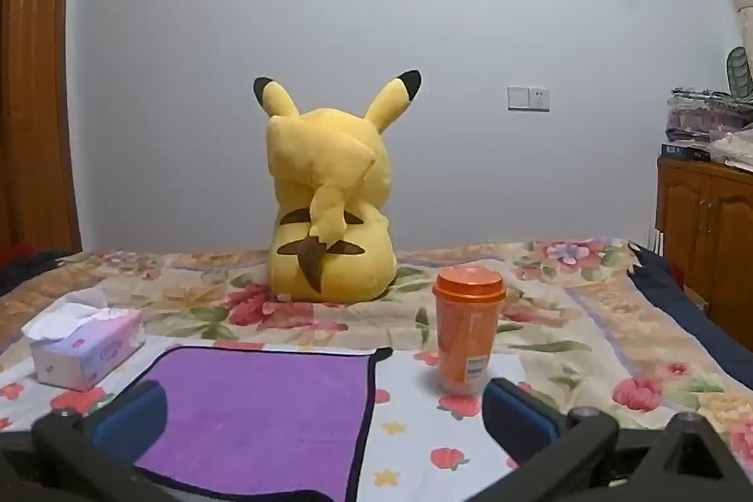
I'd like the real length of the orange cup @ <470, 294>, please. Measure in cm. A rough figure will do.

14 cm

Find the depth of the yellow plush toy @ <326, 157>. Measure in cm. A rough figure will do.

79 cm

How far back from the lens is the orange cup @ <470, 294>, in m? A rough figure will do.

0.48 m

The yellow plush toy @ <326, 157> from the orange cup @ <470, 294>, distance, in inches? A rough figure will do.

16 in

